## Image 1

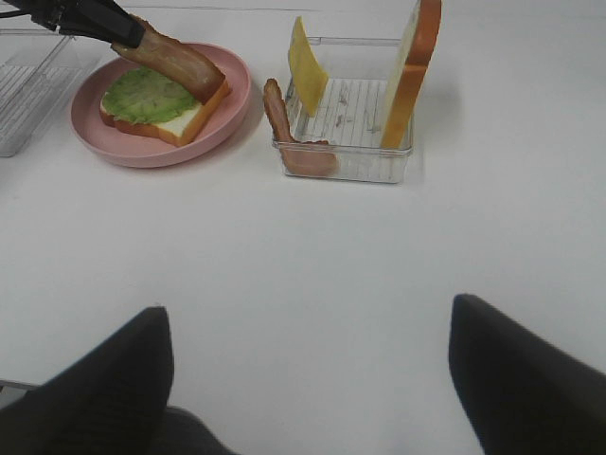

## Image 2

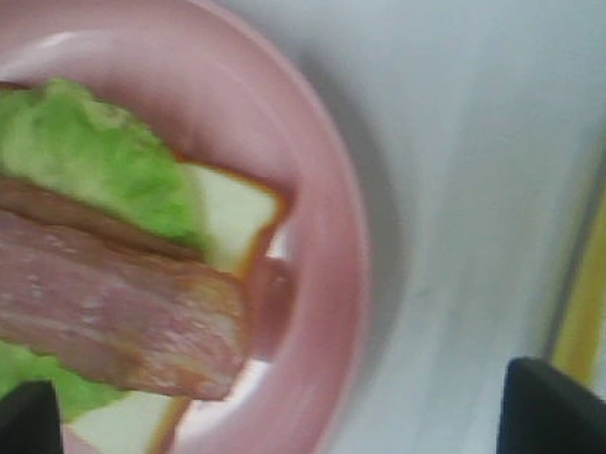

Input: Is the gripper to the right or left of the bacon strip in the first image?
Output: right
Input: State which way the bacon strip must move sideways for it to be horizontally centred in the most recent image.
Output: right
